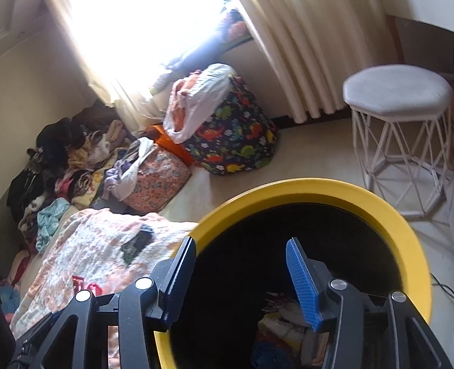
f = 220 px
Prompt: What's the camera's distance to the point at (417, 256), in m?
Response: The point at (417, 256) has a depth from the camera of 0.101 meters.

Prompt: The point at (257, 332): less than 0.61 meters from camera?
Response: Yes

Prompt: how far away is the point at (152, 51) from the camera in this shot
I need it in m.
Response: The distance from the camera to the point at (152, 51) is 1.617 meters.

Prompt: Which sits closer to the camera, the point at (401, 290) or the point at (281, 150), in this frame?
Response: Between the point at (401, 290) and the point at (281, 150), the lens is nearest to the point at (401, 290).

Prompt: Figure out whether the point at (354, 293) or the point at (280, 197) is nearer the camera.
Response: Measured from the camera, the closer of the point at (280, 197) and the point at (354, 293) is the point at (354, 293).

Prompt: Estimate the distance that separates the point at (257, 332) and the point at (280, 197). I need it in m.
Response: Going straight from the point at (257, 332) to the point at (280, 197) covers 0.225 meters.

